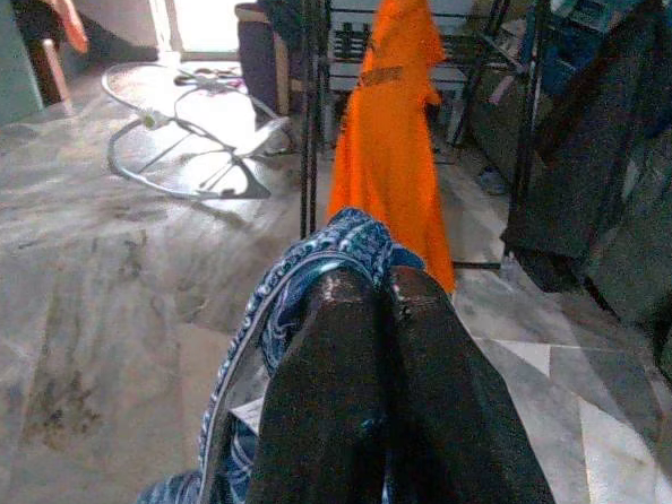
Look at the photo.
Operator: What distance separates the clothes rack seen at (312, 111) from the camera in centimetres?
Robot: 112.7 cm.
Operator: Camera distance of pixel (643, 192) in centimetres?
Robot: 102.2 cm.
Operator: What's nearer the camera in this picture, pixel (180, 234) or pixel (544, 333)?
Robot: Pixel (544, 333).
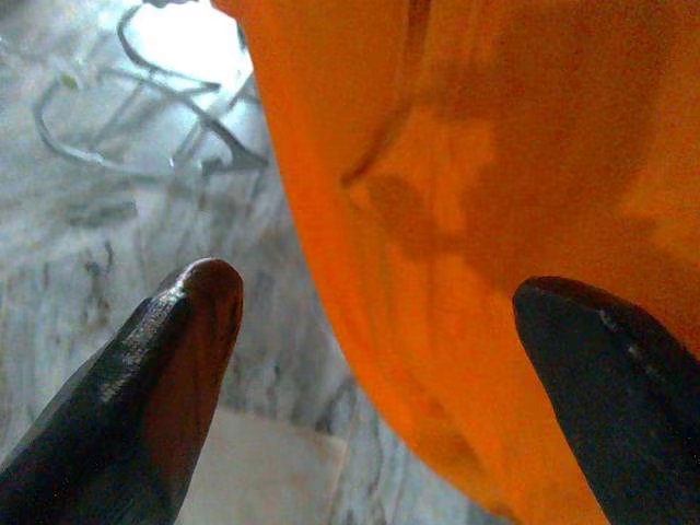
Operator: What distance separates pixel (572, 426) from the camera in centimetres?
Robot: 7.9 cm.
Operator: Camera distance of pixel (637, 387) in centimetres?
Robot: 6.2 cm.
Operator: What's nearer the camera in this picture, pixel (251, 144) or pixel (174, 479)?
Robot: Pixel (174, 479).
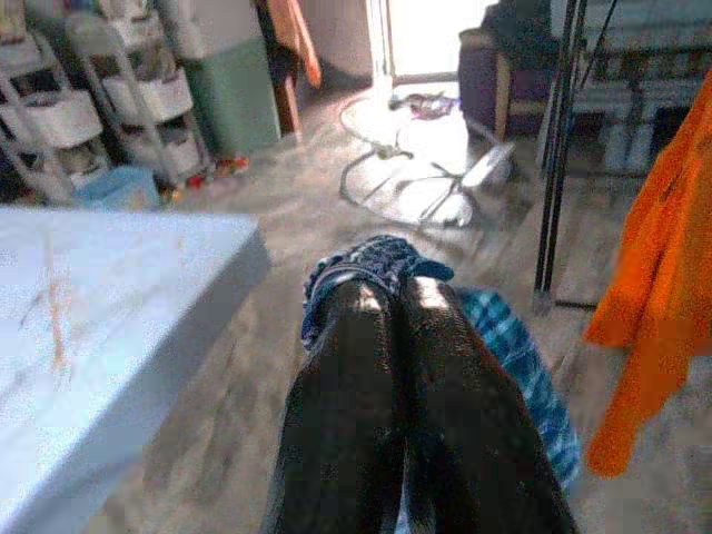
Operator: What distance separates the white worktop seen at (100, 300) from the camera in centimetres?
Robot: 30.6 cm.
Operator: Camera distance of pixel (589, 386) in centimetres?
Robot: 100.1 cm.
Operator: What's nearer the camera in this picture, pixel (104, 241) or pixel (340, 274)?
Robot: Pixel (340, 274).
